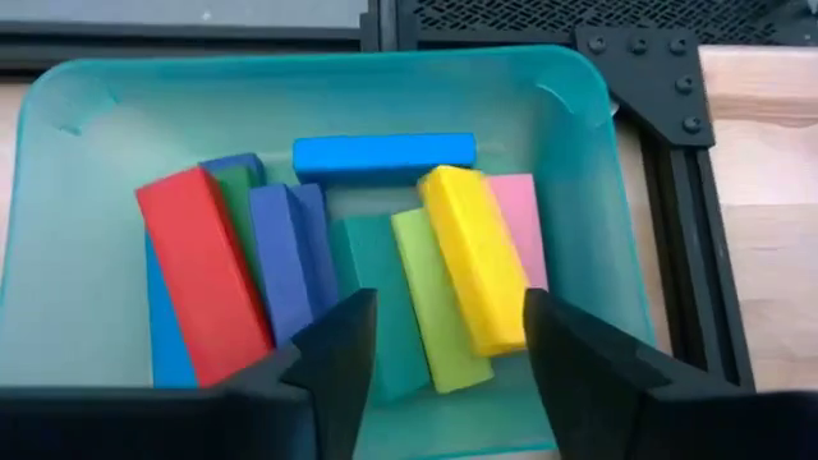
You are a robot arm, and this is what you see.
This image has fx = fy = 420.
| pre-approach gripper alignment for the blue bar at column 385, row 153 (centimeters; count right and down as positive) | [-2, -3] |
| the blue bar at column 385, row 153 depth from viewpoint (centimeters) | 17 |
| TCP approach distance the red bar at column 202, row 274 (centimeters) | 3 |
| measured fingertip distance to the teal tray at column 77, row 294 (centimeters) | 13 |
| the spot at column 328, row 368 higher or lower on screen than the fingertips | lower |
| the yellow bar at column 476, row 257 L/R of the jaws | right |
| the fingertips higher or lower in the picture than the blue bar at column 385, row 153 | lower |
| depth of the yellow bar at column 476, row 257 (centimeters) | 16 |
